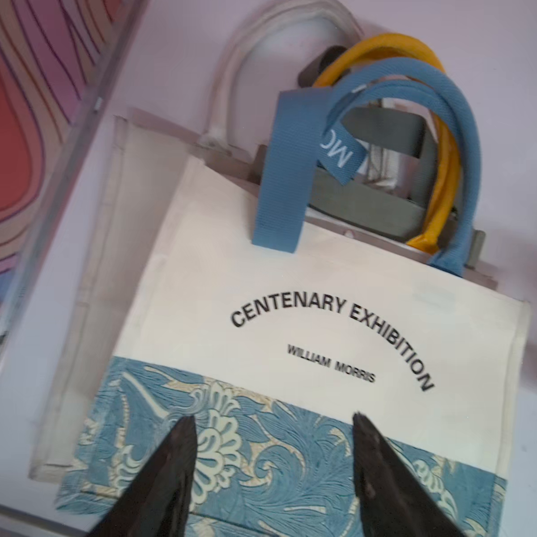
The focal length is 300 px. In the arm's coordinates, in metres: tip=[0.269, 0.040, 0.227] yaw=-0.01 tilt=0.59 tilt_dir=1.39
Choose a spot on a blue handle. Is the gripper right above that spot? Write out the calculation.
Blue handle: pixel (280, 172)
Going straight down, the gripper lands at: (250, 350)
Gap right in the image ≈ 0.021 m
Gap up in the image ≈ 0.128 m
Image right, in the arm's axes = (cos(yaw), sin(yaw)) = (cos(-0.01), sin(-0.01)) = (1.000, -0.010)
Image up, in the arm's axes = (-sin(yaw), cos(yaw)) = (0.010, 1.000)
Move = gap right * image right + gap up * image up = 0.021 * (1.000, -0.010) + 0.128 * (0.010, 1.000) = (0.022, 0.128) m
Target = tip + move = (0.269, 0.040) + (0.022, 0.128) = (0.291, 0.168) m
Length of the move = sqrt(0.022^2 + 0.128^2) = 0.130 m
Lined up (within 0.02 m)? 0.130 >= 0.02, so no
